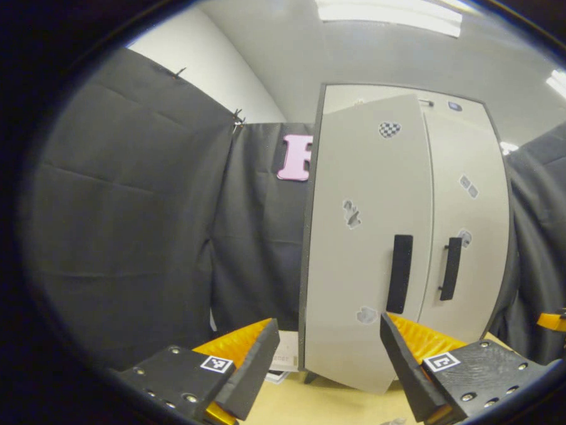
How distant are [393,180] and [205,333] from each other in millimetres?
1272

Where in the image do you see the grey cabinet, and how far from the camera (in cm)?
(360, 115), 40.9 cm

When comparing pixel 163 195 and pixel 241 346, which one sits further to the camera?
pixel 163 195

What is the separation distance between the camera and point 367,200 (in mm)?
374

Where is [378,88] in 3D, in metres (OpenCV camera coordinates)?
(0.258, -0.430, 0.441)

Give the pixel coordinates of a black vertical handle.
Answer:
(399, 273)

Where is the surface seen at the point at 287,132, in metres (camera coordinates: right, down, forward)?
(0.006, -0.604, 1.245)

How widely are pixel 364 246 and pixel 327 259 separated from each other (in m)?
0.09

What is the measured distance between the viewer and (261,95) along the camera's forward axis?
222.4 cm

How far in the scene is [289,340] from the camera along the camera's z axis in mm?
706

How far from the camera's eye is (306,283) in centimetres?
45.3

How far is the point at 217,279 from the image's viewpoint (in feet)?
3.51

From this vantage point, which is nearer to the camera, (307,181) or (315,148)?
(315,148)

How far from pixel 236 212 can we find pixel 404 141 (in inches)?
38.67

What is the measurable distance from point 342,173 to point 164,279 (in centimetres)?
94.2

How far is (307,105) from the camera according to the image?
2.66m

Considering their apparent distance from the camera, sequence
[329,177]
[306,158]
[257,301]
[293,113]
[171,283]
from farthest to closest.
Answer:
[293,113] > [306,158] > [257,301] > [171,283] > [329,177]

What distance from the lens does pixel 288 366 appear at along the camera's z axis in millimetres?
523

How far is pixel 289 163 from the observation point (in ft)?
3.87
